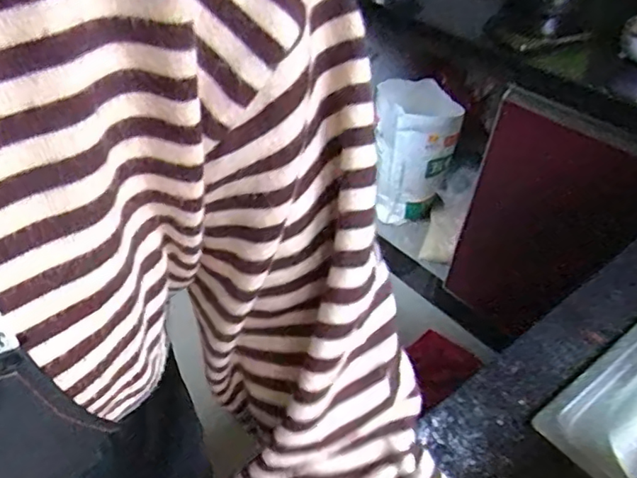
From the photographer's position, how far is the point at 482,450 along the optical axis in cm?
53.4

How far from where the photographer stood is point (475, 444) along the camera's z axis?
1.768ft

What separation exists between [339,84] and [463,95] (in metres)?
1.21

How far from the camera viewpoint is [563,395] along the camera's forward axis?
571mm

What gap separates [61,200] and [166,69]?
0.169ft

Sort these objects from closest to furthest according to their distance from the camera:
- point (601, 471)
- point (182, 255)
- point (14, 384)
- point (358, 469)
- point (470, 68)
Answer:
point (14, 384) → point (182, 255) → point (358, 469) → point (601, 471) → point (470, 68)

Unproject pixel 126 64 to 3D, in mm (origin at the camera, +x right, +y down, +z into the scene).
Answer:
(-60, -55, 167)

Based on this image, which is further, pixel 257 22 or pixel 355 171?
pixel 355 171

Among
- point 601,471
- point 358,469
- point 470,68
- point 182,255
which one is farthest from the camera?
point 470,68

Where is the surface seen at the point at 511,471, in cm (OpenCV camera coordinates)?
(15.9, 20.0, 51.9)

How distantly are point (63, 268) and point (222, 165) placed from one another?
71 millimetres

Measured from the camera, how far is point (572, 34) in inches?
47.04

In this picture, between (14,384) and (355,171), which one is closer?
(14,384)

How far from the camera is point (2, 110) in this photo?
14.2 cm

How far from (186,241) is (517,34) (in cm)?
124.5

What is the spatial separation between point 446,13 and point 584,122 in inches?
18.18

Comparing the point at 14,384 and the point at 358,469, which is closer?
the point at 14,384

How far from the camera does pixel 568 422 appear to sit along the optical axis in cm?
55.7

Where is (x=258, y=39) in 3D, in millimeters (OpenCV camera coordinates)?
(-21, -64, 181)

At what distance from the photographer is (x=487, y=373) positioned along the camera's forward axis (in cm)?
59.9

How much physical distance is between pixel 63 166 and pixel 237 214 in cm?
8.8

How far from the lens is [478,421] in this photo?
555 mm

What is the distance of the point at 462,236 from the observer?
141.6 centimetres
